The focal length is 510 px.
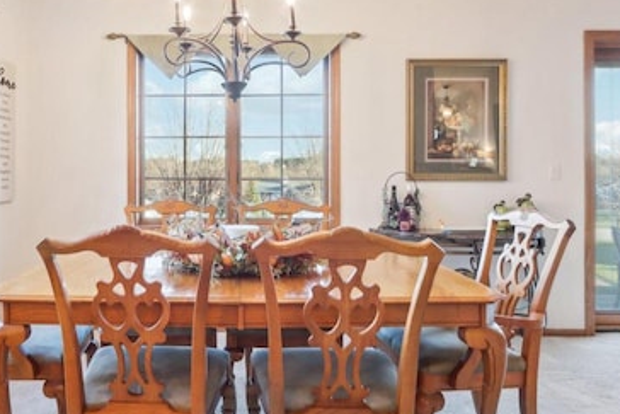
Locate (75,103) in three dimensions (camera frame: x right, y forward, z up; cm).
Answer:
(-176, 360, 78)

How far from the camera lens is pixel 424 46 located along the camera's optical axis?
385 centimetres

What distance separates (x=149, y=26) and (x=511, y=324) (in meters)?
3.02

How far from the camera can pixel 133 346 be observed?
1528 mm

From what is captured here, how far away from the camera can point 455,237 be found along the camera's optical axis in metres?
3.63

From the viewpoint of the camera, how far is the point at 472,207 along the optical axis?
3.99m

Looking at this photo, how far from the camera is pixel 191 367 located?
159 cm

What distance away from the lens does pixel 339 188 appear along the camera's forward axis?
12.7 ft

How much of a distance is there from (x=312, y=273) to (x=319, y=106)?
213 centimetres

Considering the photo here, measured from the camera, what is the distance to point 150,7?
3.59 meters

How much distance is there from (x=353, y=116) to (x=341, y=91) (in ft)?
0.68

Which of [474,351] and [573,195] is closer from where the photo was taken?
[474,351]

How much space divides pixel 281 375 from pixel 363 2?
3.01m

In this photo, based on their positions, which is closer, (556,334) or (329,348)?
(329,348)

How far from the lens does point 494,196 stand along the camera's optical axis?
13.1 ft

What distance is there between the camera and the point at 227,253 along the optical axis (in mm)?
1912

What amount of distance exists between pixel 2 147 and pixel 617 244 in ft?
14.7

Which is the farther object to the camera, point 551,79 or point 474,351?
point 551,79

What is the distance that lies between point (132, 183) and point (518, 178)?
2842 mm

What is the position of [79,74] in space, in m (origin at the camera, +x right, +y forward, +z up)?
(-1.73, 3.58, 0.99)

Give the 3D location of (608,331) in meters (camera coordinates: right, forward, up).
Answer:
(2.13, 4.19, -0.88)
